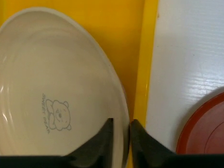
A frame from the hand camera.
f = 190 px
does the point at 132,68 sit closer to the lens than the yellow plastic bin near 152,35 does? Nope
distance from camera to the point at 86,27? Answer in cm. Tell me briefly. Looks like 25.3 centimeters.
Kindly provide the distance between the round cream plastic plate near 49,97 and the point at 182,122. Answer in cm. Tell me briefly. ~15.5 centimeters
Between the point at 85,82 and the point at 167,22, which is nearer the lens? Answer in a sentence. It's the point at 85,82.
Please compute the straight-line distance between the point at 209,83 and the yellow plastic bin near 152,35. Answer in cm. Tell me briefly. Close to 9.3 centimeters.
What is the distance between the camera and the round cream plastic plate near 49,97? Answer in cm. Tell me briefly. 20.7 centimeters or so.
